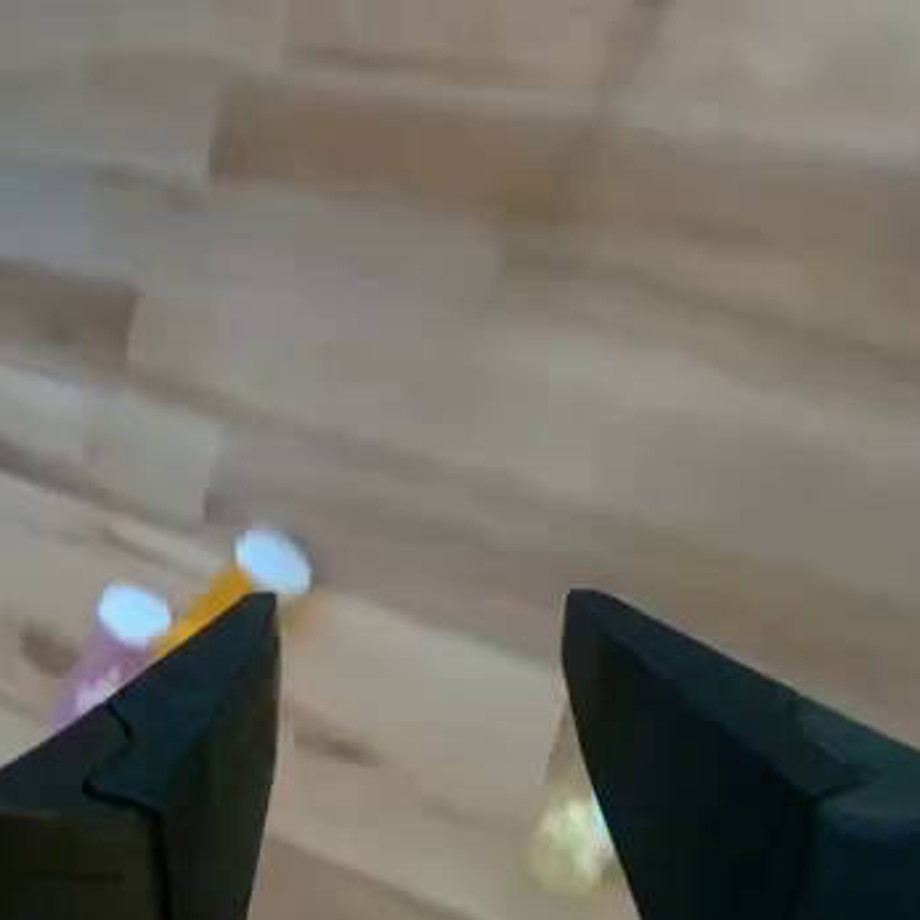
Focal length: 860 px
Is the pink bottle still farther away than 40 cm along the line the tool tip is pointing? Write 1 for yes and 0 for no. 0
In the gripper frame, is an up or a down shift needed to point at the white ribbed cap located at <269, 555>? down
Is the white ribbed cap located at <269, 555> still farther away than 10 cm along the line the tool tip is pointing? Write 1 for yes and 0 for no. 1
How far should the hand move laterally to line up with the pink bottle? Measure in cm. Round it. left by 9 cm
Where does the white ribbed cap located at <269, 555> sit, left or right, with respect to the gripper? left
